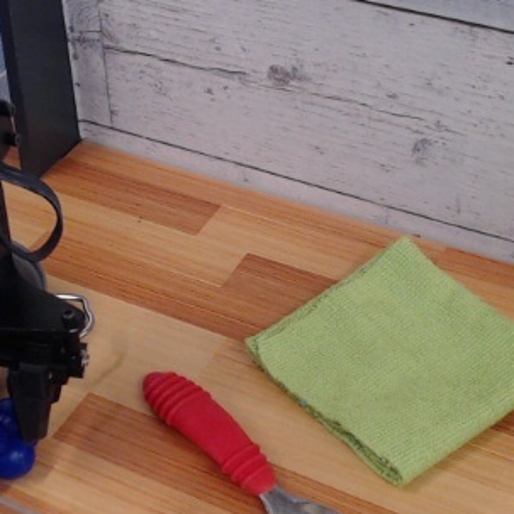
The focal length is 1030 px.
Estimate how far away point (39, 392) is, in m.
0.391
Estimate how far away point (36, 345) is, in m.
0.384
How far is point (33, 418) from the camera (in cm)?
40.5
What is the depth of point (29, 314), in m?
0.379
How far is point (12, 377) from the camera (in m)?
0.386
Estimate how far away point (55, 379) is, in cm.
39.9
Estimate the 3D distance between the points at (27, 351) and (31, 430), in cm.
4.1
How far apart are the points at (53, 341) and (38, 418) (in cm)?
3.5
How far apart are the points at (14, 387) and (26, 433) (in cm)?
3.1
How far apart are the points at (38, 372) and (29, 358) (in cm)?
0.6
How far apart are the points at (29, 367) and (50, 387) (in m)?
0.015
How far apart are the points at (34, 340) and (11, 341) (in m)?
0.014
